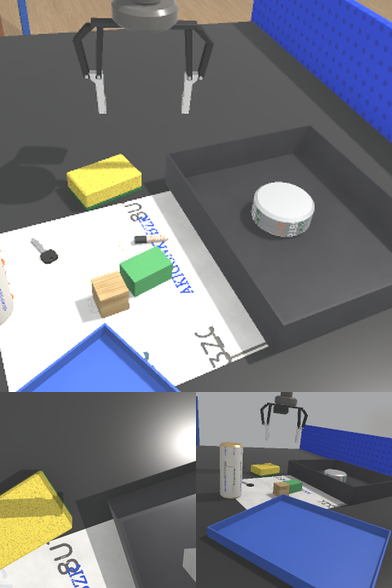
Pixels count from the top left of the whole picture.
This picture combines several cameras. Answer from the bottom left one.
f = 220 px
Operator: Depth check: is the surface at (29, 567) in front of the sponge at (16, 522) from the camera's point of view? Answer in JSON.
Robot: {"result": false}
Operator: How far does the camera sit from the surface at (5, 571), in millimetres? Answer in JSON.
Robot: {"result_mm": 237}
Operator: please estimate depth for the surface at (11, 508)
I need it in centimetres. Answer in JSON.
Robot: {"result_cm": 18.9}
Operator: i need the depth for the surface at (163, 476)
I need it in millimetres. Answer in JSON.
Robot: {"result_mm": 230}
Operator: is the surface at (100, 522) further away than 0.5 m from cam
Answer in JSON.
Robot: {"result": false}
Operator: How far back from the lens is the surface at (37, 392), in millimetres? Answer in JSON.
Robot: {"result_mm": 200}
